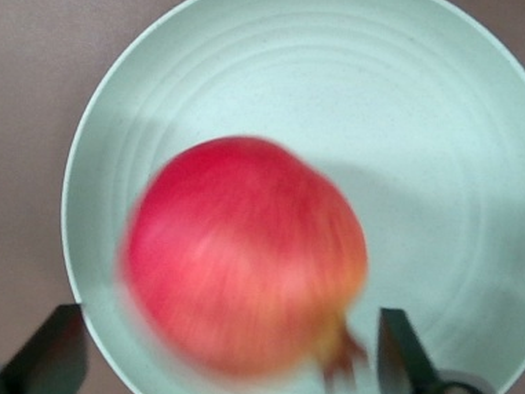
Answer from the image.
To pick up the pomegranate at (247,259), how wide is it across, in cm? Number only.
9.9
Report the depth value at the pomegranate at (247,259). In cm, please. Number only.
19.6
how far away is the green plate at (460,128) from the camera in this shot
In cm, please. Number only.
25.9
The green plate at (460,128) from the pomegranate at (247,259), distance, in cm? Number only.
12.8
